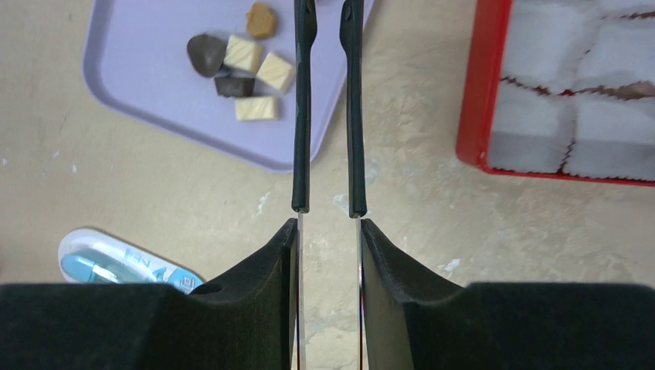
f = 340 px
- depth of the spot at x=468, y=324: 3.7 centimeters
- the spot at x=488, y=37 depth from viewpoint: 23.7 centimeters
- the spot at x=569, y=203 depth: 29.6 centimeters
